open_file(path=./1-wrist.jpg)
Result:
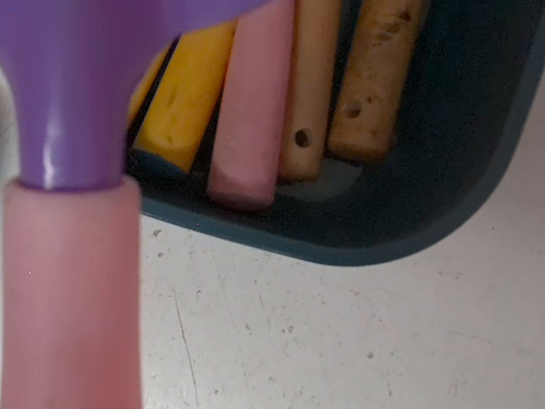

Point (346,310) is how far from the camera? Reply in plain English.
It's about 27.0 centimetres away.
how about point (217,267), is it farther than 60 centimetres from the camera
No
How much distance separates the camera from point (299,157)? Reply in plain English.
I'd say 23.8 centimetres.
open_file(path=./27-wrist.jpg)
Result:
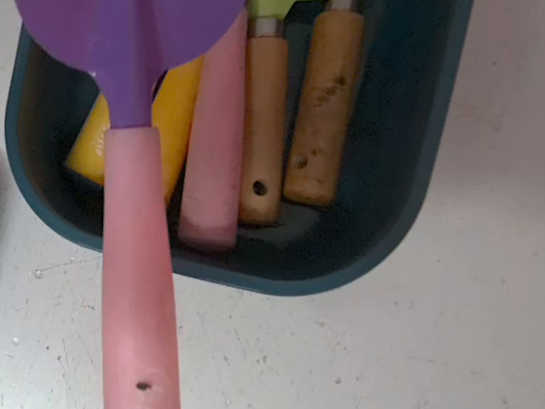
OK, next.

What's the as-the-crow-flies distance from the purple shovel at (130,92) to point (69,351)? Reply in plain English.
That's roughly 16.2 centimetres.
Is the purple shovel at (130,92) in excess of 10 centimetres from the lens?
Yes
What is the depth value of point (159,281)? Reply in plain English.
Close to 17.4 centimetres.
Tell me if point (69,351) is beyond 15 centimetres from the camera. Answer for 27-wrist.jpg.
Yes
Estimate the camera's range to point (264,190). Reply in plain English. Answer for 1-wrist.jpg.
Close to 22.1 centimetres.
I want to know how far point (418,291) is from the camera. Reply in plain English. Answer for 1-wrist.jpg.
The camera is 27.4 centimetres from point (418,291).
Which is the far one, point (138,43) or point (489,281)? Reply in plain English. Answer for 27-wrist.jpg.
Point (489,281) is further away.
